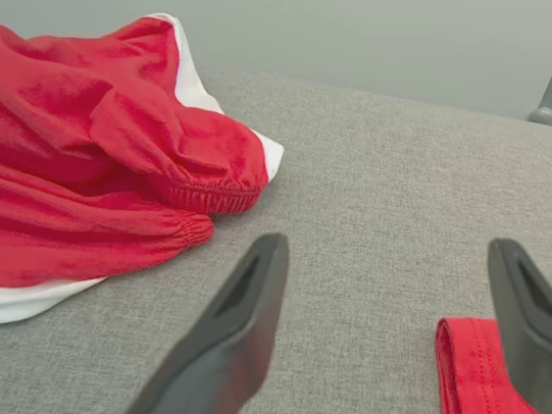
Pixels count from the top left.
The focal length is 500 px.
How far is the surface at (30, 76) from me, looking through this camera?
About 251 millimeters
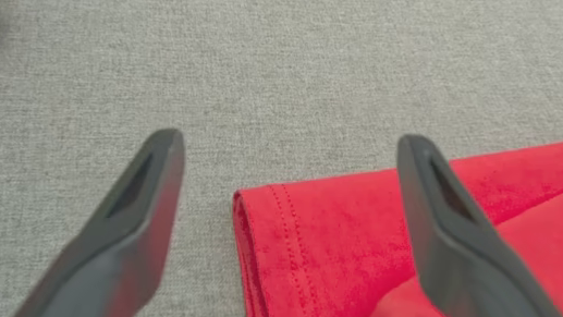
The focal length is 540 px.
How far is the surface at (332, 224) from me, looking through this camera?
About 199 millimeters
